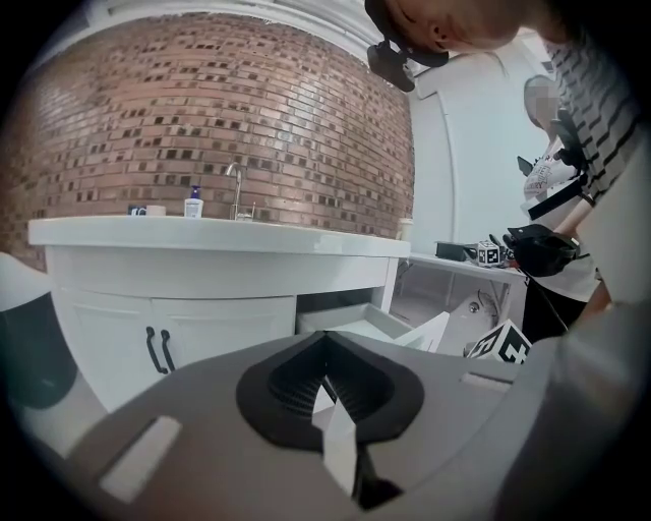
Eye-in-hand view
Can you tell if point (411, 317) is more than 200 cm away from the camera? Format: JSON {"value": false}
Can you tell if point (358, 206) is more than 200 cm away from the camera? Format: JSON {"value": false}
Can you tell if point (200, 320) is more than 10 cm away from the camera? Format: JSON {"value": true}
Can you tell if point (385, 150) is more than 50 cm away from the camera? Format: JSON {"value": true}
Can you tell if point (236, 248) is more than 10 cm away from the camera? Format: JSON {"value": true}
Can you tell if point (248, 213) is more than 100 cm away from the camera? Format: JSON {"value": false}
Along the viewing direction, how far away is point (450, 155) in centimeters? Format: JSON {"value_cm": 92.2}
